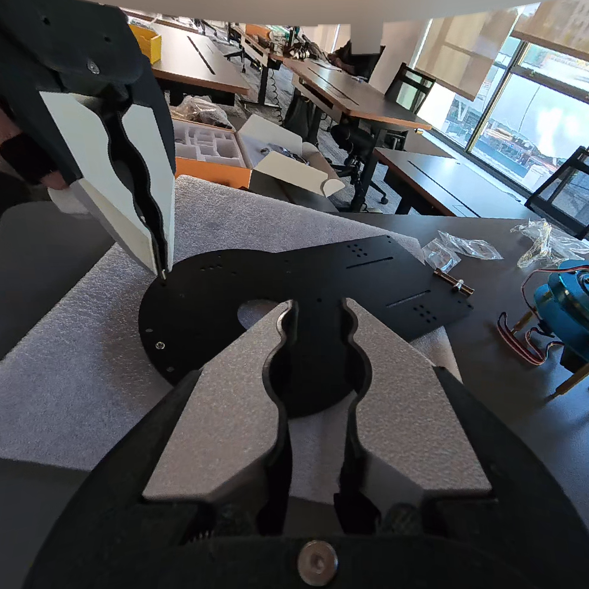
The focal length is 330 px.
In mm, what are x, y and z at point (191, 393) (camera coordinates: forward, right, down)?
(87, -26, 27)

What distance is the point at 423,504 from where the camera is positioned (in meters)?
0.06

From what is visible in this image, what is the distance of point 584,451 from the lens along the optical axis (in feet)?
0.70

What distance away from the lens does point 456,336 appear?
0.28 m

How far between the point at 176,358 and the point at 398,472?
16.3 cm

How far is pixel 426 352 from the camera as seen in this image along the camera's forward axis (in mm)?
254

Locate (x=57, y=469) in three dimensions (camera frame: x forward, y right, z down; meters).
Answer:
(0.151, -0.106, 0.080)

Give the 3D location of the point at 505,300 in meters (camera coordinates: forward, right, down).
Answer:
(0.347, 0.233, 0.008)

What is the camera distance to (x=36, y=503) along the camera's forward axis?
14.0cm

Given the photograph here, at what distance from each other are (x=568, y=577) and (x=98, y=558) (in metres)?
0.07

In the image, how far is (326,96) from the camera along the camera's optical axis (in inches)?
97.30

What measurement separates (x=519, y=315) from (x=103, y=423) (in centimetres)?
37.2

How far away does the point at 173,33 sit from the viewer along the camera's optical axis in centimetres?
259.2

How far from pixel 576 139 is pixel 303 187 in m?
3.27

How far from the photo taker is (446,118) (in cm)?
429.1

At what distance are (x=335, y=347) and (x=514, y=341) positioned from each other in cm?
18.1

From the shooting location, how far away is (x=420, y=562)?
0.144 feet

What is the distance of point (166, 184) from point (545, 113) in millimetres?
4260
